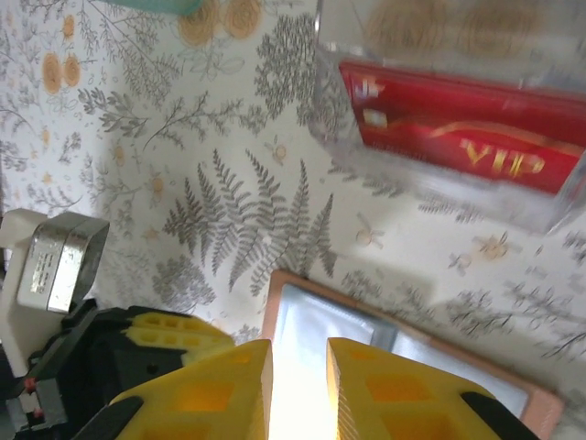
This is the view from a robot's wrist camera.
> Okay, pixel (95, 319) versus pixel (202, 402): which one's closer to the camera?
pixel (202, 402)
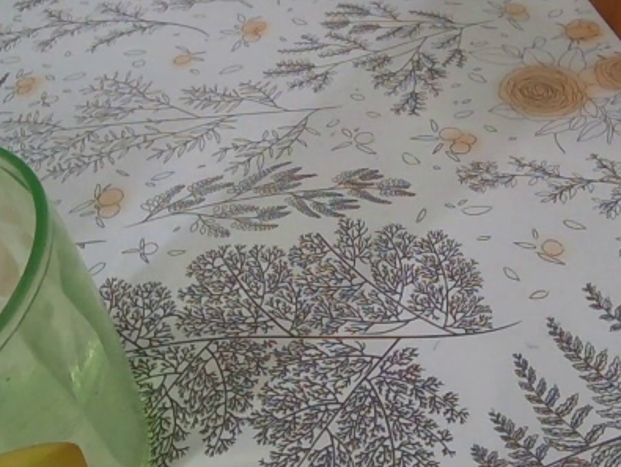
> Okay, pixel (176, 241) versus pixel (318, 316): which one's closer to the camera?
pixel (318, 316)
